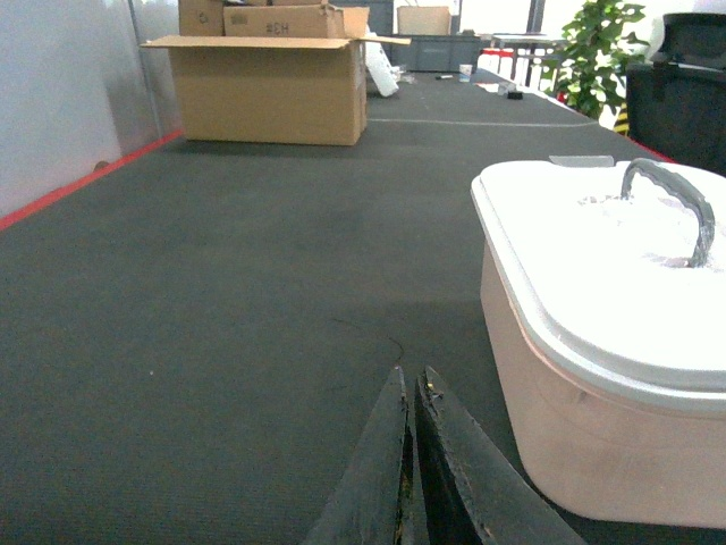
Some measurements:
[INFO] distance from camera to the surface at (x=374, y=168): 39.6 inches
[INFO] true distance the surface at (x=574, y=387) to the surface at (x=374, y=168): 32.5 inches
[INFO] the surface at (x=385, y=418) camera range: 3.2 inches
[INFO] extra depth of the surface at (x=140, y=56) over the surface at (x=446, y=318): 24.8 inches
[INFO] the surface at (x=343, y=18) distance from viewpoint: 47.1 inches
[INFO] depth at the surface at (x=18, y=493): 12.9 inches
